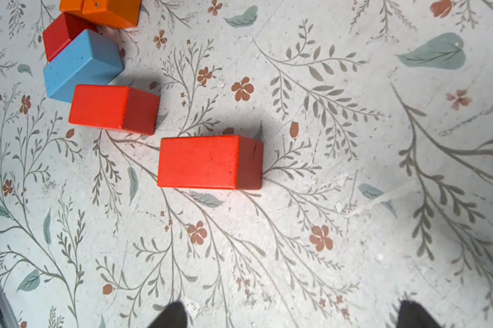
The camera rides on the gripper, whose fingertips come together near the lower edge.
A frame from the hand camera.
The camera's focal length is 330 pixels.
[request] In the camera on the hand, the blue brick at 87,63 is how much up or down from the gripper center line?
a) down by 2.2cm
b) up by 2.2cm
[reply] b)
[request] How much lateral travel brings the tool tip in line with the blue brick at 87,63?
a) left by 16.2cm
b) right by 16.2cm
[reply] a)
[request] How far does the red block at 198,162 lie from the point of view of this shot?
a) 9.0cm
b) 13.2cm
c) 19.4cm
d) 6.1cm
[reply] c)
[request] Checking alignment with the red block at 198,162: does the arm go left or right?
a) right
b) left
[reply] b)
